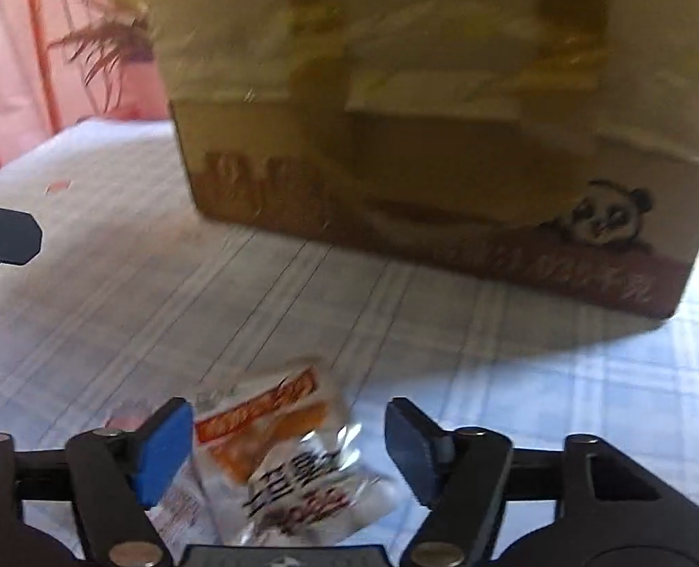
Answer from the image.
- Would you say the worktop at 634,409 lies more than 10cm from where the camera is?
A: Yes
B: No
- A
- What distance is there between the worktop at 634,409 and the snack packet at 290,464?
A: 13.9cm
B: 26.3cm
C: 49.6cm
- A
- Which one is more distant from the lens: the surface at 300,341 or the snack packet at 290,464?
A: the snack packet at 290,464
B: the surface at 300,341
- B
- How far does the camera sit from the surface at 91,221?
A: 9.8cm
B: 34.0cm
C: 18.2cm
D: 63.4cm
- B
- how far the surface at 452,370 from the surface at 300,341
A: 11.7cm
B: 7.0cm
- B
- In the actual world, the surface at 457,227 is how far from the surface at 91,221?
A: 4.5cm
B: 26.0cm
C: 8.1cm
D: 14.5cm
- B
